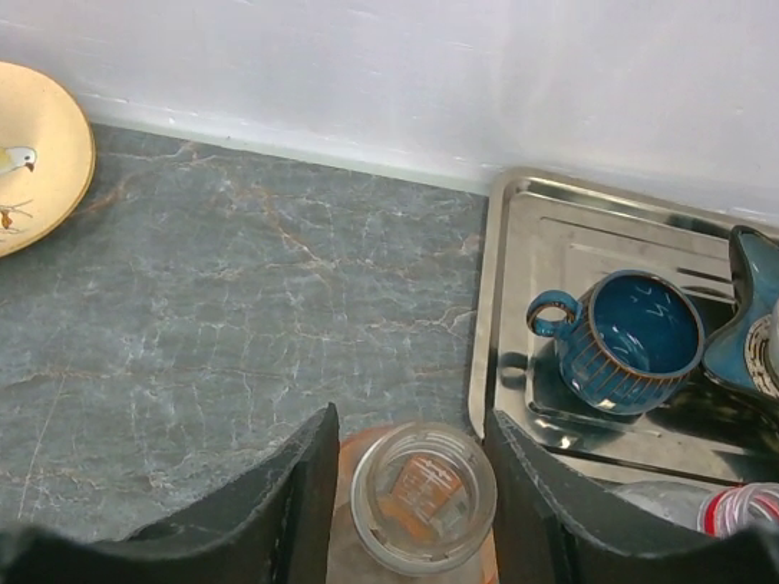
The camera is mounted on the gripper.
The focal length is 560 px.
Sweeping the gripper from the image's right edge toward its left edge, which object does it meet first, the orange-liquid bottle at (x=411, y=567) or the glazed blue cup?
The glazed blue cup

If both were identical tools, which would look larger to this wrist camera, the orange-liquid bottle at (x=411, y=567) or the glazed blue cup?
The orange-liquid bottle

Working up from the photo's lower edge, would the glazed blue cup be met sooner than the orange-liquid bottle at (x=411, y=567)?
No

If the arm carries something sideways from the orange-liquid bottle at (x=411, y=567) to the glazed blue cup, which direction does it move across the picture, left or right?
Right

Would the orange-liquid bottle at (x=411, y=567) take up more of the picture if it were relocated to the glazed blue cup's position?
No

